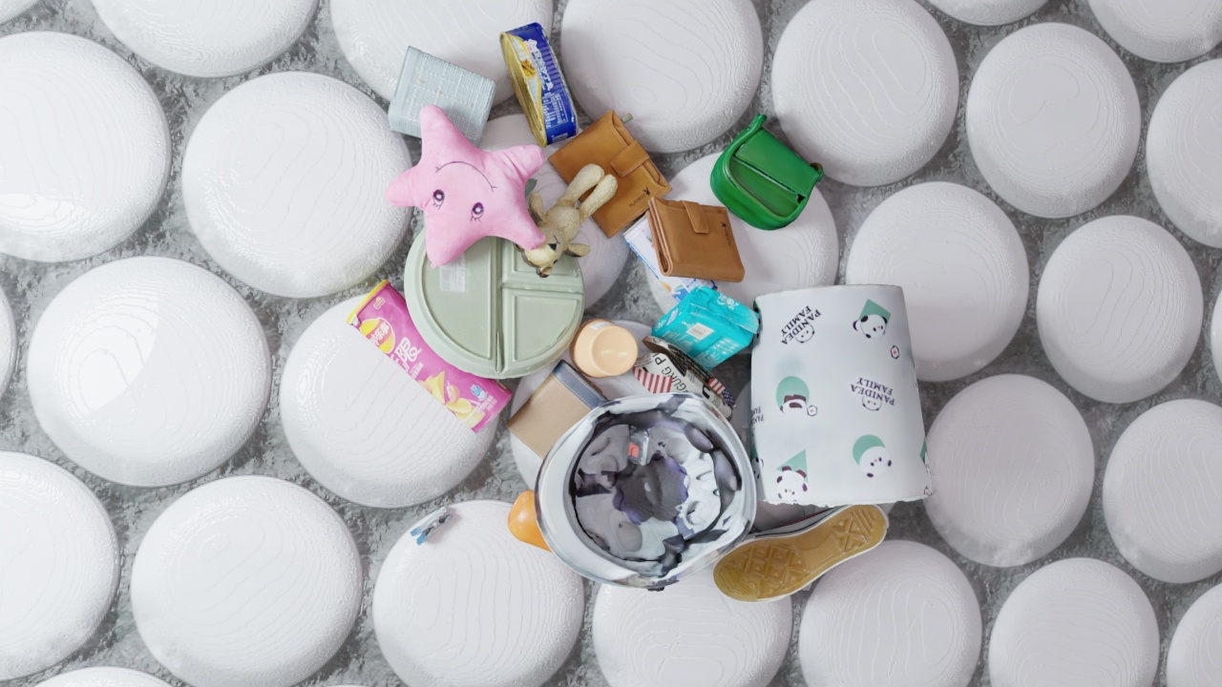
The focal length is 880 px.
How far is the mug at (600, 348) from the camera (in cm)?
108.3
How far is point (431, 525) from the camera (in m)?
1.090
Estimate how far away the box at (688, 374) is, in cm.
110.8
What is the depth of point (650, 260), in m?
1.101
